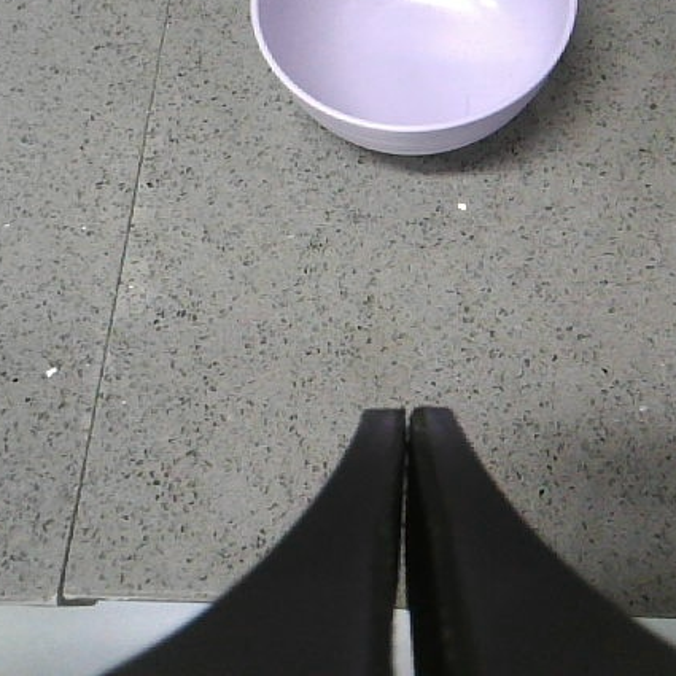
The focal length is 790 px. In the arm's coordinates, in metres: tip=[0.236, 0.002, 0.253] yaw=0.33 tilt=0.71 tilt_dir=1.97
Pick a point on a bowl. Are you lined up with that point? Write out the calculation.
Bowl: at (412, 27)
Where the gripper would land if it went straight down: (429, 514)
Error right in the picture: about -0.008 m
Error up in the picture: about 0.220 m
Picture right, in the arm's axes = (cos(yaw), sin(yaw)) = (cos(0.33), sin(0.33)) = (0.946, 0.324)
Picture up, in the arm's axes = (-sin(yaw), cos(yaw)) = (-0.324, 0.946)
Move = error right * picture right + error up * picture up = -0.008 * (0.946, 0.324) + 0.220 * (-0.324, 0.946) = (-0.079, 0.206) m
New position = tip + move = (0.236, 0.002) + (-0.079, 0.206) = (0.157, 0.208) m
Length of the move = sqrt((-0.079)^2 + 0.206^2) = 0.221 m
Lined up (within 0.02 m)? 0.221 >= 0.02, so no
